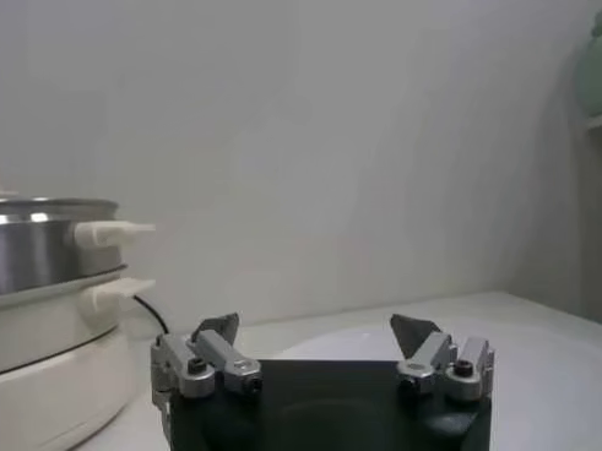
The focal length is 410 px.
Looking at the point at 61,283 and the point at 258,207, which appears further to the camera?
the point at 258,207

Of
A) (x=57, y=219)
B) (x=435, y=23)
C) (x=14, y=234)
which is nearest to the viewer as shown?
(x=14, y=234)

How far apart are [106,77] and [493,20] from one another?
0.666m

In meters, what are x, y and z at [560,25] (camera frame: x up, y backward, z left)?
(0.341, -0.694, -0.443)

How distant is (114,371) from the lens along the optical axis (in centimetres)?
38.2

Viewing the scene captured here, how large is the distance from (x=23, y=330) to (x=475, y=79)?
720 millimetres

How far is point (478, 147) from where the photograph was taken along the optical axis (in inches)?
27.56

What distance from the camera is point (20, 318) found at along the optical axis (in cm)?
31.1

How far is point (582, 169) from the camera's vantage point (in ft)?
2.326

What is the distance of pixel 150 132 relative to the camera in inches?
27.29

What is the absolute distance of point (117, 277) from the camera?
0.396 meters

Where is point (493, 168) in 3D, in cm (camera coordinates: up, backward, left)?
(9.8, -70.3, -33.2)

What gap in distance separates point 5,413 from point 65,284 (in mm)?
102

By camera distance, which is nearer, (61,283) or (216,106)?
(61,283)

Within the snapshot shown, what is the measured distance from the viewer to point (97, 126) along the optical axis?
694 millimetres

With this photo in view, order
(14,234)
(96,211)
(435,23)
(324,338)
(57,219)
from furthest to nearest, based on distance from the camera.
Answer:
(435,23) > (324,338) > (96,211) > (57,219) > (14,234)

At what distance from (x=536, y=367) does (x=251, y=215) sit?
0.465 metres

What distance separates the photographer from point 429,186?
701mm

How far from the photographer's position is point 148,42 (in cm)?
68.8

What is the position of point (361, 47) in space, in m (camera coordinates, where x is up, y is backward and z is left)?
(0.300, -0.687, -0.101)

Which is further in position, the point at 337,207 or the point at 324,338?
the point at 337,207

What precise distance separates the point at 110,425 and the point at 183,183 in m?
0.407

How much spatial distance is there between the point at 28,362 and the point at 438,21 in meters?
0.735
